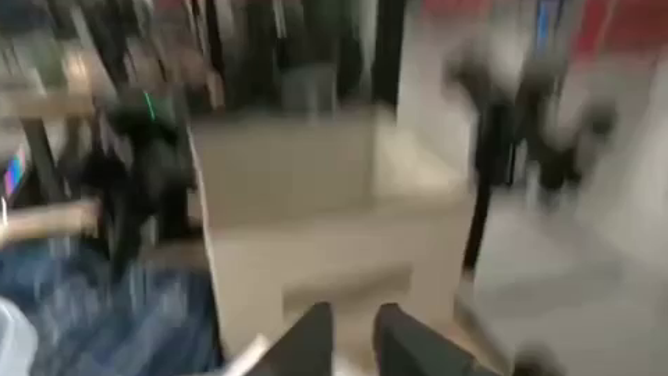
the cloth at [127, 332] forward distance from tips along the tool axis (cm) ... 30.7
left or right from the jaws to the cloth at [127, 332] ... left
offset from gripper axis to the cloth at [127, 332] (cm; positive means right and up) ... -20.7, -18.4
